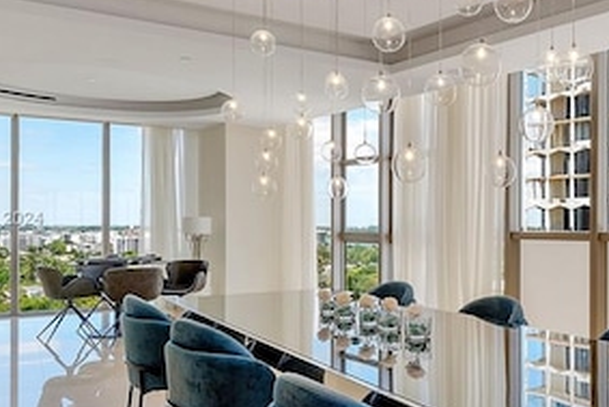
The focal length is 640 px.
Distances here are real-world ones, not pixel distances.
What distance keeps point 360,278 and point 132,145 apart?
4247mm

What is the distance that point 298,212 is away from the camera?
9720mm

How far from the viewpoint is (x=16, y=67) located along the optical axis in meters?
8.08

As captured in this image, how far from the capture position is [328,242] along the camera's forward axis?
31.6 feet

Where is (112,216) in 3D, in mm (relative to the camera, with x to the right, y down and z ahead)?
(-2753, 212, 10697)

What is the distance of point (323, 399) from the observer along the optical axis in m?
1.55

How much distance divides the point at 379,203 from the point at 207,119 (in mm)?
2912

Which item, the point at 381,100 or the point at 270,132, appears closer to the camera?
the point at 381,100

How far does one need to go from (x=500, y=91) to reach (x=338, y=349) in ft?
15.7

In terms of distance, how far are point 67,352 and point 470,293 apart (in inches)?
161

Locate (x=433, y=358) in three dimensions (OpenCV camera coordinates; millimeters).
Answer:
(488, 583, 2352)

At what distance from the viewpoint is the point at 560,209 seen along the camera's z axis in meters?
6.01

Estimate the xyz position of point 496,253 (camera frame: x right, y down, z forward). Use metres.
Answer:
(2.04, 0.53, 6.56)

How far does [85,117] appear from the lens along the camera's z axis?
10219mm

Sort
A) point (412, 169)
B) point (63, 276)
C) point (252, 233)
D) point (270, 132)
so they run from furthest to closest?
point (252, 233) > point (63, 276) > point (270, 132) > point (412, 169)

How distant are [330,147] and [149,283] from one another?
11.0ft

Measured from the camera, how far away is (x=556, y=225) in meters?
6.06

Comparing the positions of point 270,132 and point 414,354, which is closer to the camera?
point 414,354

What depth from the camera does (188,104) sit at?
32.4 ft

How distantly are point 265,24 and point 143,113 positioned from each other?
477 centimetres

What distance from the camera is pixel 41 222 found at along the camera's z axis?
10335 mm

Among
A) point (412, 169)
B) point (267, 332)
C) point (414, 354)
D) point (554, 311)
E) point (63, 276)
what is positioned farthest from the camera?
point (63, 276)
